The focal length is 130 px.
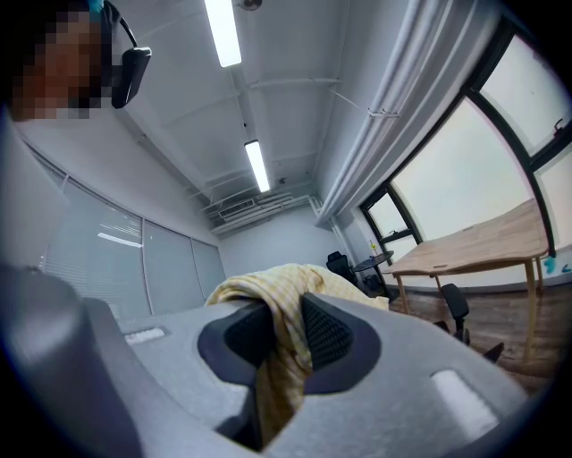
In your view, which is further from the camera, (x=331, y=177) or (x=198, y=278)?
(x=331, y=177)

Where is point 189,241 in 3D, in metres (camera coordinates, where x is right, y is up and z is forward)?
(-2.126, -0.313, 2.588)

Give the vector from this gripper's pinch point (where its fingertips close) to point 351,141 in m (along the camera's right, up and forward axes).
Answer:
(1.142, 1.543, 1.900)

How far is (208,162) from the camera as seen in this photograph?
2492 mm

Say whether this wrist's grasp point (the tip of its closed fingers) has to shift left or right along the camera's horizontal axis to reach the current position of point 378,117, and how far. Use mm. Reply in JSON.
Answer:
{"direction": "right", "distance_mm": 906}

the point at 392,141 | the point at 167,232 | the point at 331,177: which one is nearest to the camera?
the point at 392,141

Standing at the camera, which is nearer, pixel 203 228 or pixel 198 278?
pixel 198 278

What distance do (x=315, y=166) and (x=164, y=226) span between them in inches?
153.11

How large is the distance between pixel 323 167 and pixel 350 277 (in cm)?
294.3

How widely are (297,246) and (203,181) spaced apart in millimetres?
3037

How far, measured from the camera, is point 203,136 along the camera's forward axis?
193.7 centimetres

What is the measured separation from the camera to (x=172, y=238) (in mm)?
2074

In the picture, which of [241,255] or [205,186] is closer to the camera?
[205,186]

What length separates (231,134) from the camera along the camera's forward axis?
2.159 metres

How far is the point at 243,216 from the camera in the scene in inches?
147.61

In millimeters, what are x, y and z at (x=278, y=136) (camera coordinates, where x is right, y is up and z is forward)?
(-176, 1889, 2515)

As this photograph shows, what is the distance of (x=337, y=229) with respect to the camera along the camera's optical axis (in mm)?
3792

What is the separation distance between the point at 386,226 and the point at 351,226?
0.915 meters

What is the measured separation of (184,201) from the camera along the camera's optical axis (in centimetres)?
276.7

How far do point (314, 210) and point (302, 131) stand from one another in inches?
84.54

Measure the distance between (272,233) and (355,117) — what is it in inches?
135.24

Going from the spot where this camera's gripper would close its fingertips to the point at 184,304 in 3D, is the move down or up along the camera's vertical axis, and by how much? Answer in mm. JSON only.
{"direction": "down", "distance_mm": 1218}

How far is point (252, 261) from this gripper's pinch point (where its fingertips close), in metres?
3.904

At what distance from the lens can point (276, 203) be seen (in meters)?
3.918

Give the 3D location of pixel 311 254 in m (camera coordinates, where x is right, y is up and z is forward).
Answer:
(0.711, -0.800, 3.821)

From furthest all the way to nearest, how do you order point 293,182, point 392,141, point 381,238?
1. point 293,182
2. point 381,238
3. point 392,141

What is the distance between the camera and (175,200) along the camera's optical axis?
2.419m
